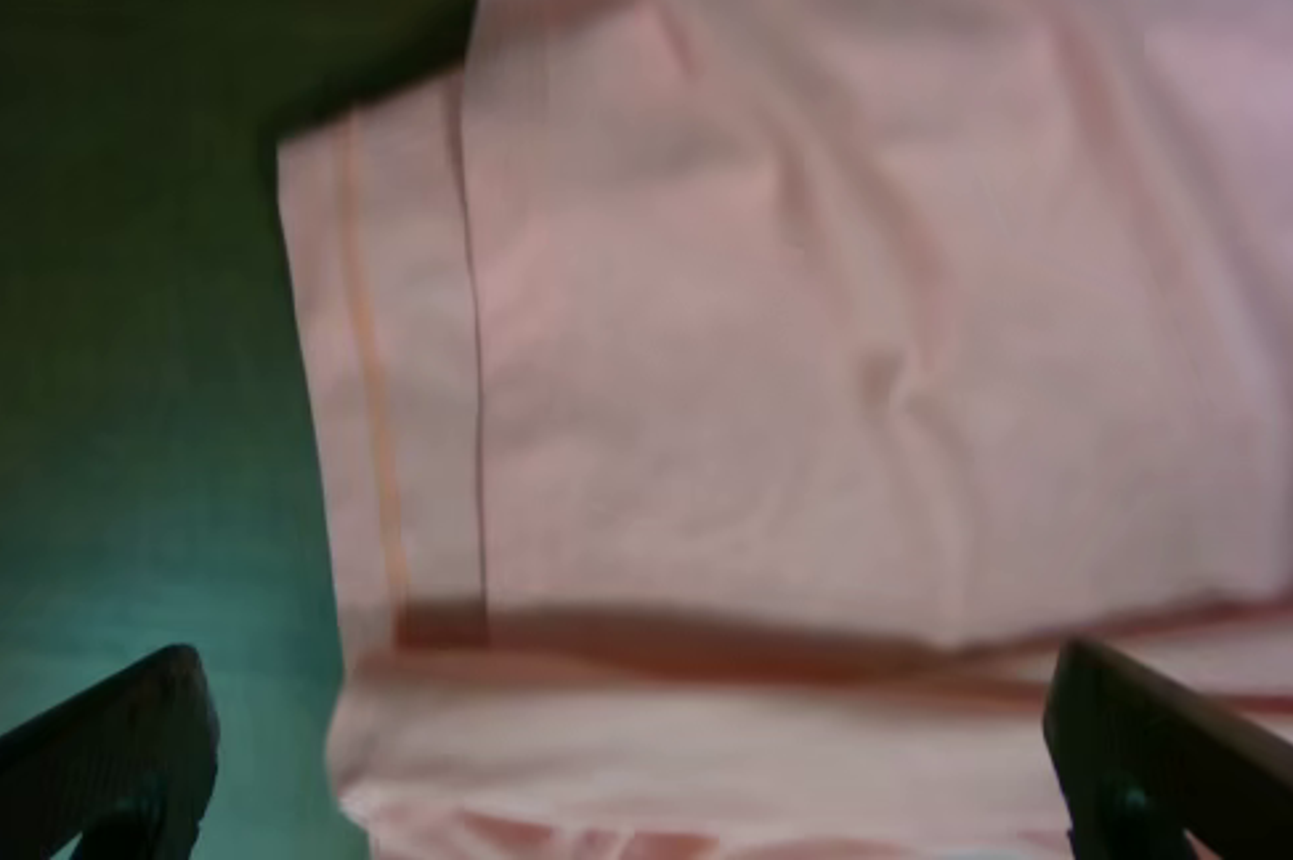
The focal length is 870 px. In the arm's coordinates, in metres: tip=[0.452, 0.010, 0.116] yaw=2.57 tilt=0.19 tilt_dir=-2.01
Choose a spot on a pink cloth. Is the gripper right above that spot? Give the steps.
Pink cloth: at (890, 287)
Spot straight below the gripper: (647, 385)
Offset right in the picture ≈ 0.058 m
Offset up in the picture ≈ 0.026 m
Picture right, in the arm's axes = (cos(yaw), sin(yaw)) = (cos(2.57), sin(2.57)) = (-0.841, 0.541)
Picture up, in the arm's axes = (-sin(yaw), cos(yaw)) = (-0.541, -0.841)
Move = offset right × picture right + offset up × picture up = 0.058 × (-0.841, 0.541) + 0.026 × (-0.541, -0.841) = (-0.063, 0.010) m
Target = tip + move = (0.452, 0.010) + (-0.063, 0.010) = (0.389, 0.020) m
Distance to move = √((-0.063)² + 0.010²) = 0.064 m
Lined up (within 0.02 m)? 0.064 ≥ 0.02, so no
